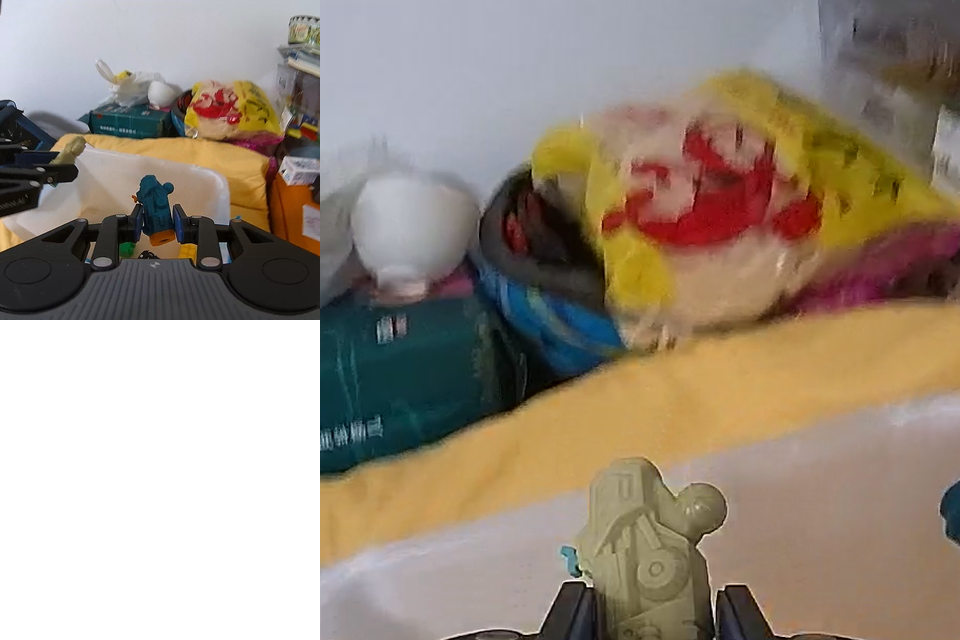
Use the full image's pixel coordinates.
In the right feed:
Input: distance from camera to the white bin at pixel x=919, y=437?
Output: 284mm
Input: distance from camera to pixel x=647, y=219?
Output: 465mm
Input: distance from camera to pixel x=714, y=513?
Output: 154mm
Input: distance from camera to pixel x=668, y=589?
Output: 137mm
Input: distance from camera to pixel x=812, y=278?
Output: 493mm
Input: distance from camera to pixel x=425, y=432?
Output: 505mm
